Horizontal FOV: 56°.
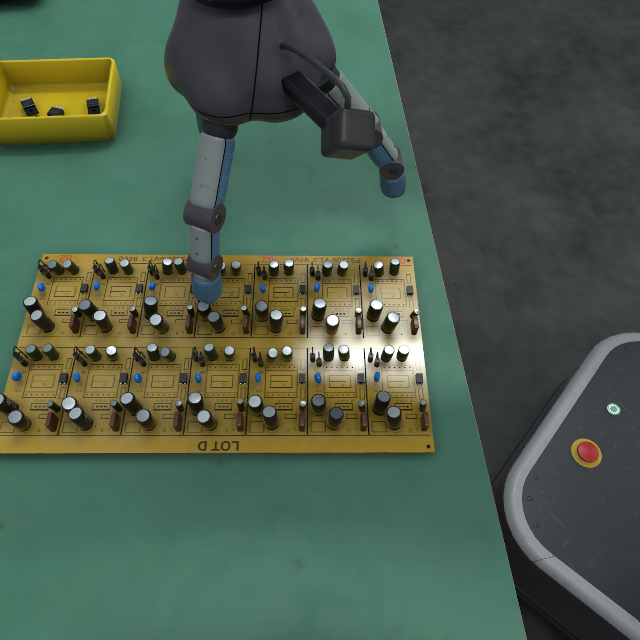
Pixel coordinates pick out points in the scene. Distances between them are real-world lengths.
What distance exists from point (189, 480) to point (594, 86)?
188.2 cm

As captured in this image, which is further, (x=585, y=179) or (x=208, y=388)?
(x=585, y=179)

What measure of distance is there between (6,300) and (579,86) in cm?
183.9

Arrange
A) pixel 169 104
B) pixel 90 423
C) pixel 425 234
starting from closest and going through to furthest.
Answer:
pixel 90 423 < pixel 425 234 < pixel 169 104

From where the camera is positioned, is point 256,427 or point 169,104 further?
point 169,104

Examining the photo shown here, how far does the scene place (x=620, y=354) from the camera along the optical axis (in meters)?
1.038

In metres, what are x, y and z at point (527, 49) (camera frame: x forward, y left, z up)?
(1.882, -0.656, 0.855)

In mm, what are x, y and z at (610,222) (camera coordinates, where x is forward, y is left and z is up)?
(1522, -743, 249)

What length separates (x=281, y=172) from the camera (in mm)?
488

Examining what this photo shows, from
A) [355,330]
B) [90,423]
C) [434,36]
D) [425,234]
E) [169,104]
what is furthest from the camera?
[434,36]

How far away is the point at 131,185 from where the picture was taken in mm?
476

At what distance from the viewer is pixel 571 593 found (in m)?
0.859

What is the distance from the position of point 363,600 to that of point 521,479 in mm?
667

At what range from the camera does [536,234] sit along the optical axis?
4.906 feet

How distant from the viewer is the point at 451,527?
34.7 cm

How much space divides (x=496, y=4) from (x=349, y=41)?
1.723m

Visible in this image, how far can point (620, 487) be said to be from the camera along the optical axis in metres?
0.918

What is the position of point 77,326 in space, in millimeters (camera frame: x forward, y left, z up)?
(398, 162, -4)

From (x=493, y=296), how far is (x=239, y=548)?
116.5 cm

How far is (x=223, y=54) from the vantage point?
283 millimetres

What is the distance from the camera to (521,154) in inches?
64.56

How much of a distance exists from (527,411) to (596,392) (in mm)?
261

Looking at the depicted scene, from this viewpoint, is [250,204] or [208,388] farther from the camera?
[250,204]
